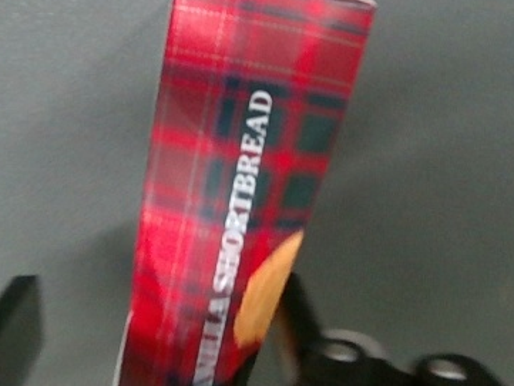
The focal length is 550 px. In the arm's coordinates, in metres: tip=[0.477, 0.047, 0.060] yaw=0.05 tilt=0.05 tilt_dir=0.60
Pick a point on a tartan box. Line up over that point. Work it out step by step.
Tartan box: at (252, 133)
Where the gripper would land: (150, 288)
Error right in the image: about 0.024 m
Error up in the image: about 0.054 m
Image right, in the arm's axes = (cos(yaw), sin(yaw)) = (cos(0.05), sin(0.05)) = (0.999, 0.050)
Image up, in the arm's axes = (-sin(yaw), cos(yaw)) = (-0.050, 0.999)
Move = error right * image right + error up * image up = 0.024 * (0.999, 0.050) + 0.054 * (-0.050, 0.999) = (0.021, 0.055) m
Goal = tip + move = (0.477, 0.047) + (0.021, 0.055) = (0.498, 0.102) m
Distance to move = sqrt(0.021^2 + 0.055^2) = 0.059 m
Lined up already (within 0.02 m)? 0.059 >= 0.02, so no
